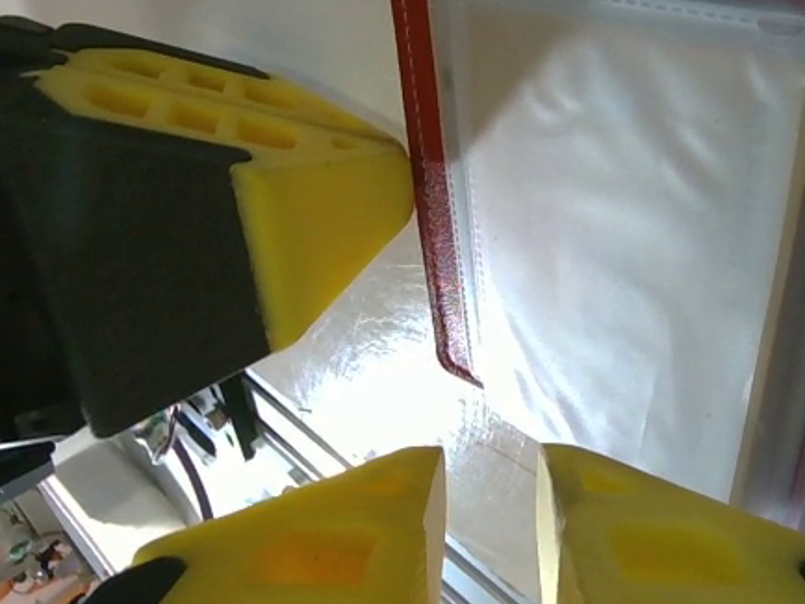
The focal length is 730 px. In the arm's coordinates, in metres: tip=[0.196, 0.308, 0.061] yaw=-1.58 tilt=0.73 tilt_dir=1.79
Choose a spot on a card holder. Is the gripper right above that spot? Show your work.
Card holder: pixel (690, 238)
Where the gripper would land: (644, 332)
Offset right in the picture ≈ 0.005 m
Offset up in the picture ≈ 0.021 m
Picture right, in the arm's axes = (cos(yaw), sin(yaw)) = (cos(-1.58), sin(-1.58)) = (-0.009, -1.000)
Picture up, in the arm's axes = (-sin(yaw), cos(yaw)) = (1.000, -0.009)
Move = offset right × picture right + offset up × picture up = 0.005 × (-0.009, -1.000) + 0.021 × (1.000, -0.009) = (0.021, -0.005) m
Target = tip + move = (0.196, 0.308) + (0.021, -0.005) = (0.217, 0.303) m
Length of the move = √(0.021² + (-0.005)²) = 0.022 m
Lined up (within 0.02 m)? 0.022 ≥ 0.02, so no
